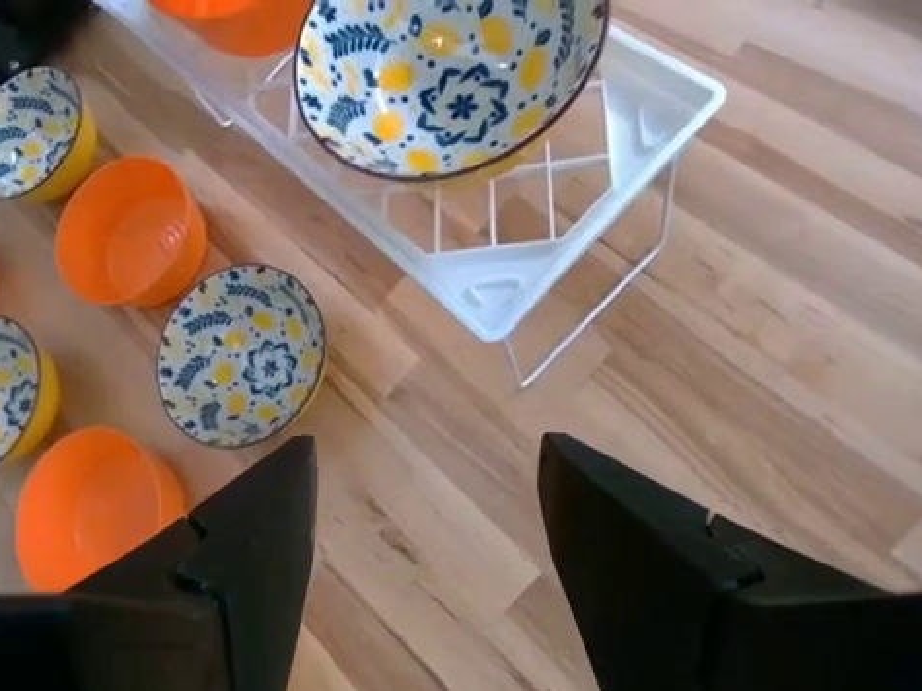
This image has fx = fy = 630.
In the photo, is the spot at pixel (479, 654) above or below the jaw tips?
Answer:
The spot at pixel (479, 654) appears below the jaw tips in the photo.
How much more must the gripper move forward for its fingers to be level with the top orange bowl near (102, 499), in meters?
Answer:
Still 0.299 m.
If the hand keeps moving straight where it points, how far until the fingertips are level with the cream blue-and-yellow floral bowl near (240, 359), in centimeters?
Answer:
It's 32.0 cm.
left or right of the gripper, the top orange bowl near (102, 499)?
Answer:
Left!
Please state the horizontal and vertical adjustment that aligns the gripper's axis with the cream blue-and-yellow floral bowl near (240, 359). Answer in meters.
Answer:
Move 0.110 m to the left and 0.106 m down.
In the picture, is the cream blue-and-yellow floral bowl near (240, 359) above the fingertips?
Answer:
Yes.
